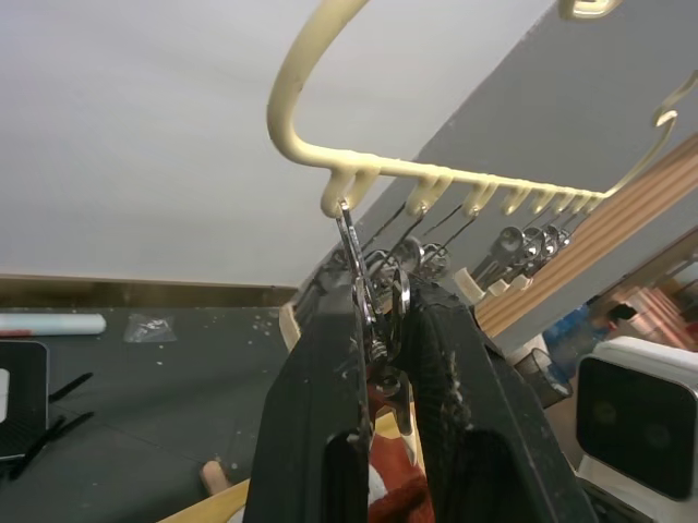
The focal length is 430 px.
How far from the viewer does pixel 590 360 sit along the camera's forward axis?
0.535ft

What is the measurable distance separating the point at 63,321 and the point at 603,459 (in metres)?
1.01

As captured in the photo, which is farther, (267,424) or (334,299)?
(334,299)

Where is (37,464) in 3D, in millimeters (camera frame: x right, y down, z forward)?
(-555, 371, 759)

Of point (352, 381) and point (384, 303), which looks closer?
point (352, 381)

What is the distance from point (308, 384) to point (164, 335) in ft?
3.50

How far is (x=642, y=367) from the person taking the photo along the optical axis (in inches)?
5.87

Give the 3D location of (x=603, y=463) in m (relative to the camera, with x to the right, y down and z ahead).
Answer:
(0.097, 0.077, 0.159)

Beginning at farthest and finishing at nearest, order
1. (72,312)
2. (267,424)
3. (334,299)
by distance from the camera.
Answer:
(72,312), (334,299), (267,424)

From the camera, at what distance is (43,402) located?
80.4 cm

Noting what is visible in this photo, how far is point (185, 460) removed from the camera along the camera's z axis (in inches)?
34.97

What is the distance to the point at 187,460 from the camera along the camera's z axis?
0.89m

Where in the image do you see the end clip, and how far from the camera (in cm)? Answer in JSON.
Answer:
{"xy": [366, 294], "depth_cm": 9.5}

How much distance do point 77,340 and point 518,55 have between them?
114.8 cm

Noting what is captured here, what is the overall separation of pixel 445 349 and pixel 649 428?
0.13m

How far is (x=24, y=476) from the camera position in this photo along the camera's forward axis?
73.9cm

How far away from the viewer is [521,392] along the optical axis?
0.216 ft

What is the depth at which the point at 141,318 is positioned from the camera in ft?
3.33
